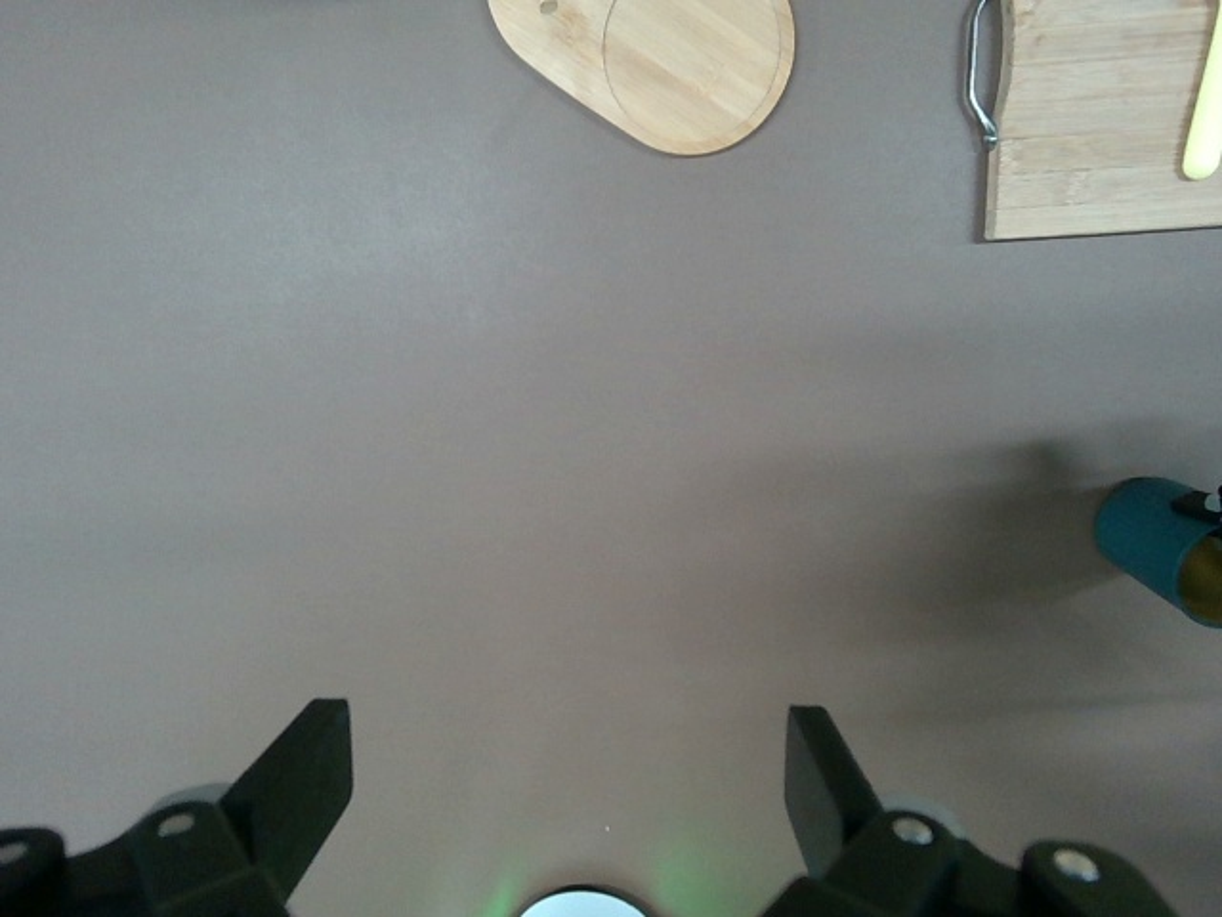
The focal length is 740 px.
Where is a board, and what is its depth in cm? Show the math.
Position in the image: (684, 75)
Opposite edges: (545, 77), (787, 77)
Size in the image = 787 - 545 = 242 px
Actual size ≈ 16.5 cm
Depth = focal length × actual size / size in the image = 740 × 16.5 / 242 = 50.5 cm
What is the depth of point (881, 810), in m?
0.116
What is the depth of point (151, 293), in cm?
55.5
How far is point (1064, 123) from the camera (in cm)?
49.1
